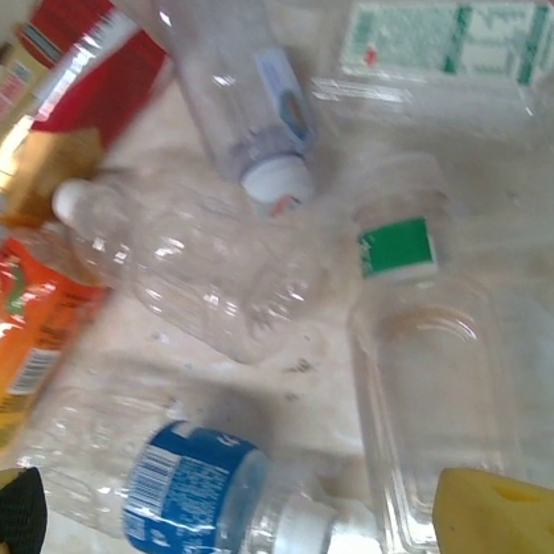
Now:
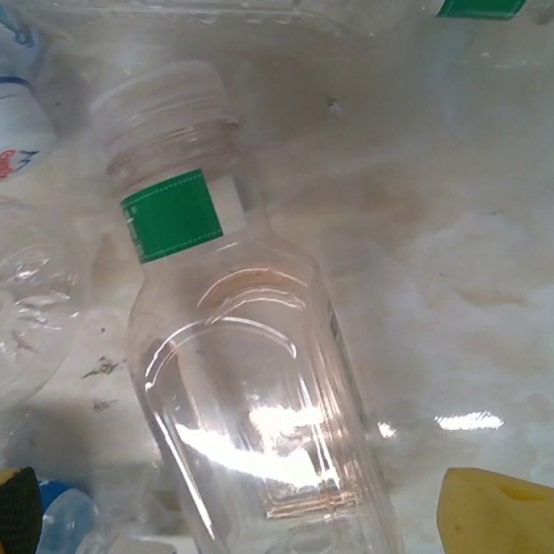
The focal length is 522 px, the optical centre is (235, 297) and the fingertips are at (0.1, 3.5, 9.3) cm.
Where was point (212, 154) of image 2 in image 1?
[429, 211]
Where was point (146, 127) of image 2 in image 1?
[384, 189]
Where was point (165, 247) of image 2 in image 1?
[388, 266]
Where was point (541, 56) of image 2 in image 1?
out of view
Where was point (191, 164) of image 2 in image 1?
[414, 214]
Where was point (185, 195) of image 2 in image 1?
[409, 231]
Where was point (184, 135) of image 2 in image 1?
[410, 197]
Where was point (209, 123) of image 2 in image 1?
[429, 191]
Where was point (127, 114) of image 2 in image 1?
[372, 181]
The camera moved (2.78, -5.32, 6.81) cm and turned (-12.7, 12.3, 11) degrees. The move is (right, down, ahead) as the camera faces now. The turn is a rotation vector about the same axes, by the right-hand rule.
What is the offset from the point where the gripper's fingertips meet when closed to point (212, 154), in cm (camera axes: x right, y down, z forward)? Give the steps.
Same point in image 1: (429, 211)
Lens distortion: small
With the camera's turn undone = (429, 211) rotated by (12.7, -12.3, -11) degrees = (287, 67)
Parallax in y = 67 − 154 = -87 px
Pixels from centre = 67 − 297 = -230 px
Depth = (focal length × move down − pixels from centre × move ahead) / parallax = (522 × (-5.32) − (-230) × 6.81) / (-87) = (-2777.04 − (-1566.3)) / (-87) = -1210.74 / (-87) = 13.9 cm
Right of the camera = (x − centre x) × depth / focal length = (212 − 235) × 13.9 / 522 = -0.6 cm
Down from the camera = (y − centre y) × depth / focal length = (154 − 297) × 13.9 / 522 = -3.8 cm
From the fingertips = (right, down, depth) − fingertips = (-0.6, -3.8, 13.9) − (0.1, 3.5, 9.3) = (-0.7, -7.3, 4.6) cm
Between the fingers? no
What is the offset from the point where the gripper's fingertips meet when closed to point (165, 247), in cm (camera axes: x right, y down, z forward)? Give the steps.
Same point in image 1: (388, 266)
Lens distortion: small
With the camera's turn undone = (388, 266) rotated by (12.7, -12.3, -11) degrees = (256, 131)
Parallax in y = 131 − 247 = -116 px
Pixels from centre = 131 − 297 = -166 px
Depth = (focal length × move down − pixels from centre × move ahead) / parallax = (522 × (-5.32) − (-166) × 6.81) / (-116) = (-2777.04 − (-1130.46)) / (-116) = -1646.58 / (-116) = 14.2 cm
Right of the camera = (x − centre x) × depth / focal length = (165 − 235) × 14.2 / 522 = -1.9 cm
Down from the camera = (y − centre y) × depth / focal length = (247 − 297) × 14.2 / 522 = -1.4 cm
From the fingertips = (right, down, depth) − fingertips = (-1.9, -1.4, 14.2) − (0.1, 3.5, 9.3) = (-2.0, -4.9, 4.9) cm
Between the fingers? no
